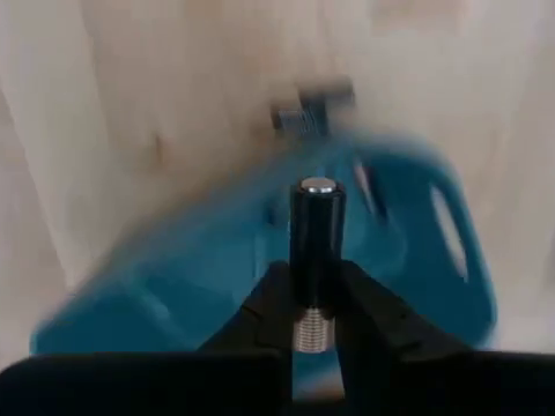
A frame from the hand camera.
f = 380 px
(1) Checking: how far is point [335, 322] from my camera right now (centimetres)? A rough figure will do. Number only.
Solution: 9
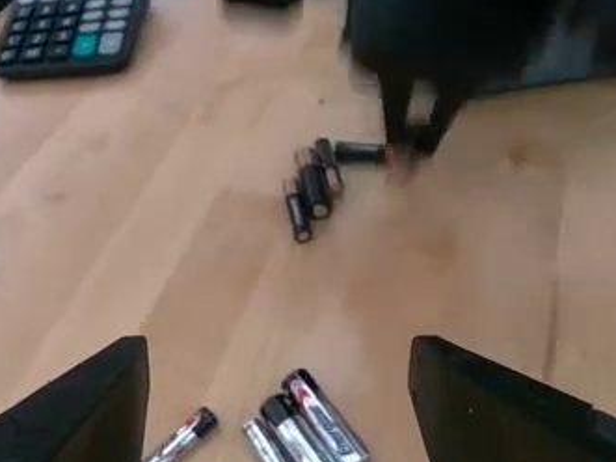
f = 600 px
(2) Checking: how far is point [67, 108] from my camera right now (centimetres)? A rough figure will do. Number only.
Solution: 44
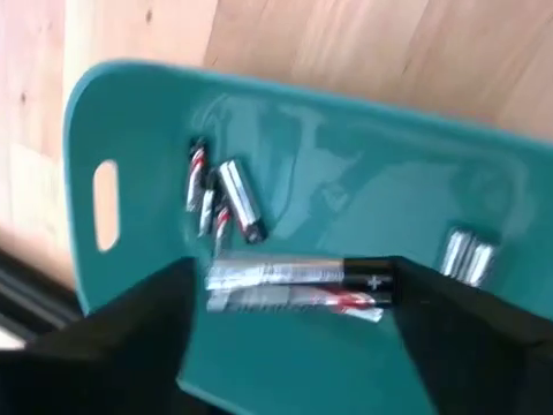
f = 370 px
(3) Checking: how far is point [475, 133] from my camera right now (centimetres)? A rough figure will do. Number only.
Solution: 13
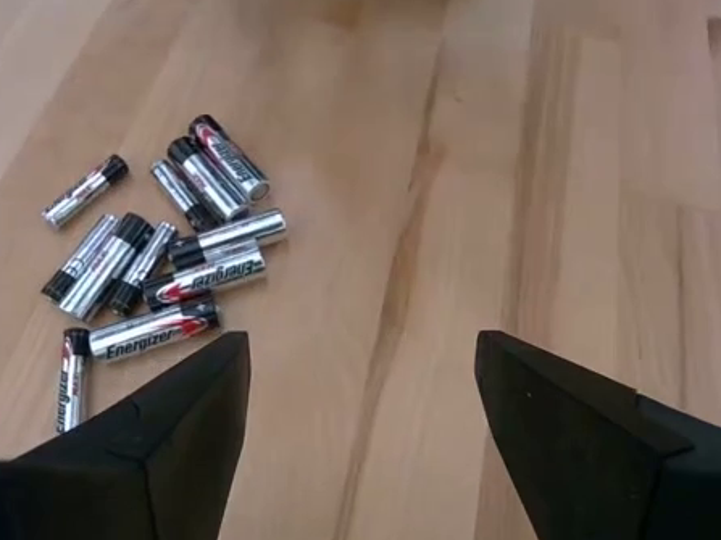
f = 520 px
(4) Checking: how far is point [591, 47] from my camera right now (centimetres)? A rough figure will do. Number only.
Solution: 30
